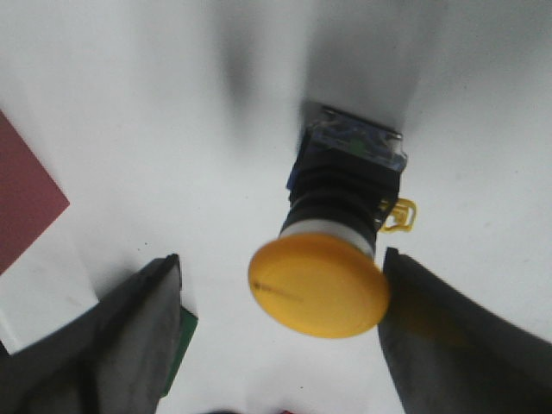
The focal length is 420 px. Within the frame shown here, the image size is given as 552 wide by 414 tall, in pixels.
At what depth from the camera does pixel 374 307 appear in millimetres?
109

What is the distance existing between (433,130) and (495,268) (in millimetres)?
75

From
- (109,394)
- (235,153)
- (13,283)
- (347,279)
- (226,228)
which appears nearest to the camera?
(109,394)

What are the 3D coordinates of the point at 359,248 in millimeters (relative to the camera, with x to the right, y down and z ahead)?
(21, 16, 109)

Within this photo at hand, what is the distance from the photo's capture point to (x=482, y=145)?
0.514ft

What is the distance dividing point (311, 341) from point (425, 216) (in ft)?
0.376

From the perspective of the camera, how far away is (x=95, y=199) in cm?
22.7

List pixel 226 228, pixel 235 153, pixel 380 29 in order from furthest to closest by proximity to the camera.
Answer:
pixel 226 228, pixel 235 153, pixel 380 29

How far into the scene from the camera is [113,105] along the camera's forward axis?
188 mm

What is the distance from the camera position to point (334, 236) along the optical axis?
0.108 metres

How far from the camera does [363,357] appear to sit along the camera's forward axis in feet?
0.817

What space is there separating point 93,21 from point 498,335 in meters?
0.170

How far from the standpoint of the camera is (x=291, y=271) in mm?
109

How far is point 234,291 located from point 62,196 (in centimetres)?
10.4

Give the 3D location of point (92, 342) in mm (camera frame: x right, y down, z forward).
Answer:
(-32, 27, 74)

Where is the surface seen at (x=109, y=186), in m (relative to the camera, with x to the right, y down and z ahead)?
(-0.086, -0.001, 0.219)

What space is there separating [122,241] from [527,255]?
0.204 meters

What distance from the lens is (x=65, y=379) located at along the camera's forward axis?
65 millimetres

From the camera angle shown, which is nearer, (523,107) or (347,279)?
(347,279)

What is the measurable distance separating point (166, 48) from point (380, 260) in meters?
0.133

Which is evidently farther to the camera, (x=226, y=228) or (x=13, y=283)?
(x=13, y=283)

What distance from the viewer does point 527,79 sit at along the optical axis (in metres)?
0.140

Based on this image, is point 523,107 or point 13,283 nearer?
point 523,107
